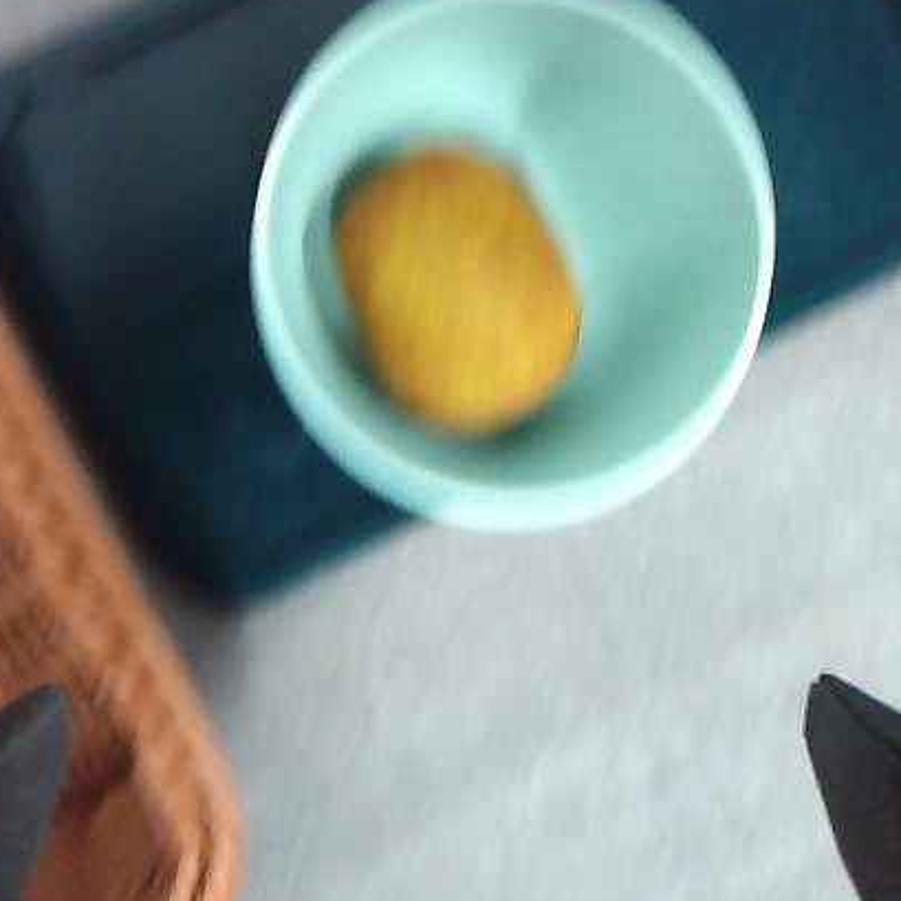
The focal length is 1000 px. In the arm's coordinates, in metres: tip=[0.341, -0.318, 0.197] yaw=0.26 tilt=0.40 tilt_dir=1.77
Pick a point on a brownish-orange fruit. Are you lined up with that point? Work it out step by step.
Brownish-orange fruit: at (459, 289)
Where the gripper would land: (433, 591)
Gap right in the image ~ 0.006 m
Gap up in the image ~ 0.078 m
Image right, in the arm's axes = (cos(yaw), sin(yaw)) = (cos(0.26), sin(0.26)) = (0.966, 0.257)
Image up, in the arm's axes = (-sin(yaw), cos(yaw)) = (-0.257, 0.966)
Move = gap right * image right + gap up * image up = 0.006 * (0.966, 0.257) + 0.078 * (-0.257, 0.966) = (-0.014, 0.077) m
Goal = tip + move = (0.341, -0.318) + (-0.014, 0.077) = (0.327, -0.241) m
Length of the move = sqrt((-0.014)**2 + 0.077**2) = 0.078 m
Lined up (within 0.02 m)? 0.078 >= 0.02, so no
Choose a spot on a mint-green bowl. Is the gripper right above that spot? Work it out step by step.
Mint-green bowl: at (668, 159)
Where the gripper would land: (433, 591)
Gap right in the image ~ 0.061 m
Gap up in the image ~ 0.113 m
Image right, in the arm's axes = (cos(yaw), sin(yaw)) = (cos(0.26), sin(0.26)) = (0.966, 0.257)
Image up, in the arm's axes = (-sin(yaw), cos(yaw)) = (-0.257, 0.966)
Move = gap right * image right + gap up * image up = 0.061 * (0.966, 0.257) + 0.113 * (-0.257, 0.966) = (0.030, 0.125) m
Goal = tip + move = (0.341, -0.318) + (0.030, 0.125) = (0.371, -0.193) m
Length of the move = sqrt(0.030**2 + 0.125**2) = 0.129 m
Lined up (within 0.02 m)? 0.129 >= 0.02, so no
